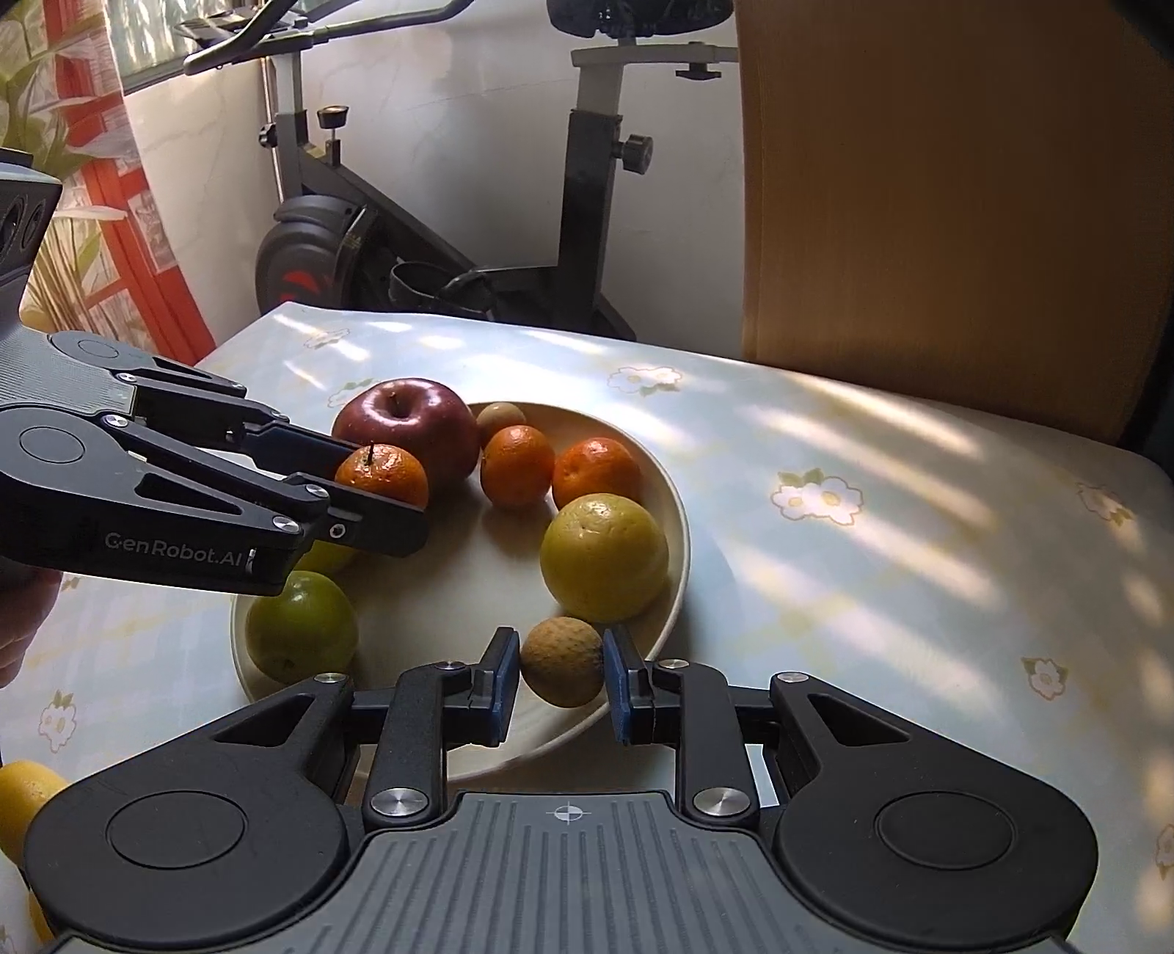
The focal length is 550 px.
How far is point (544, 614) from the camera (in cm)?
21.5
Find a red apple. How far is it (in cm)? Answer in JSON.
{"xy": [408, 425], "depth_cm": 23.0}
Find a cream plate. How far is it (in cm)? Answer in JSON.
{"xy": [678, 514], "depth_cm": 20.8}
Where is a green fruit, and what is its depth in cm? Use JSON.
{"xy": [301, 635], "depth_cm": 17.7}
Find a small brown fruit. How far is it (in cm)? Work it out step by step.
Pixel: (563, 660)
Endpoints: (559, 616), (563, 708)
Size in the image = √((563 − 559)² + (708 − 616)²) = 92 px
Real size ≈ 2.4 cm
Distance from the camera = focal length × real size ÷ size in the image = 550 × 2.4 ÷ 92 = 14.3 cm
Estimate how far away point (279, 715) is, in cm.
7.6
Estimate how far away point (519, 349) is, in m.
0.385
